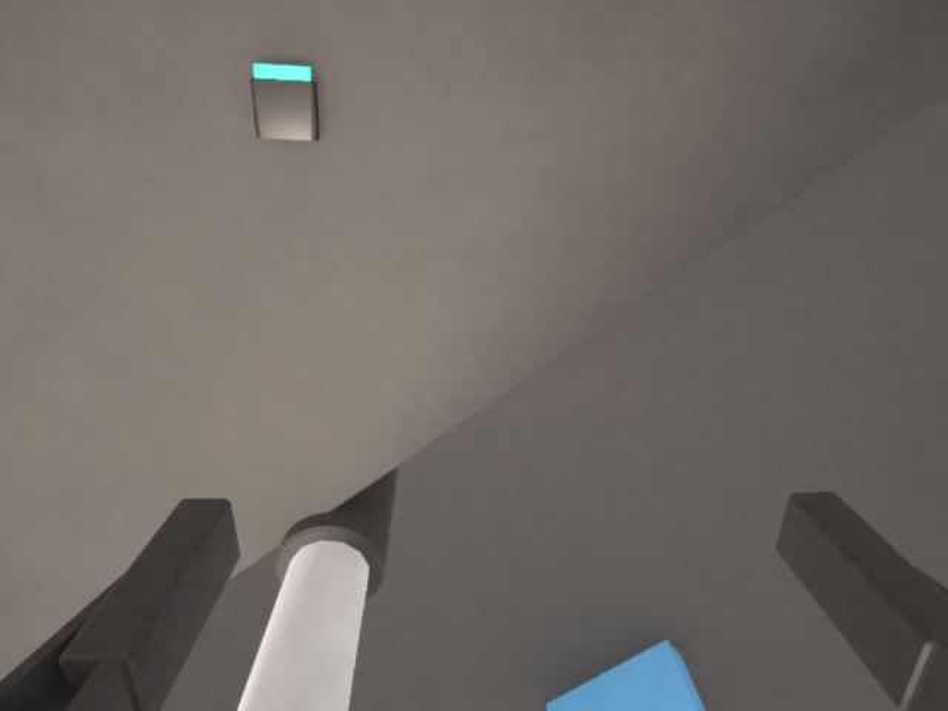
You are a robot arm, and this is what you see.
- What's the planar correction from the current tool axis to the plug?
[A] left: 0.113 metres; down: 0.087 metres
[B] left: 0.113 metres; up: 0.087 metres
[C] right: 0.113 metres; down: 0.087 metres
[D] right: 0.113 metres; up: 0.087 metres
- B
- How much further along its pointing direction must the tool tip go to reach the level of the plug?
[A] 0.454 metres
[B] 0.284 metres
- B
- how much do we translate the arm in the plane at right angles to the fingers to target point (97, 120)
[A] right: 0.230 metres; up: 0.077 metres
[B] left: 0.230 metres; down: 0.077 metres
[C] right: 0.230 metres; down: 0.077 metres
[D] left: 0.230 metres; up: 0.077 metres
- D
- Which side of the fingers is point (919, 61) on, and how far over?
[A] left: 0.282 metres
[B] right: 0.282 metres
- B
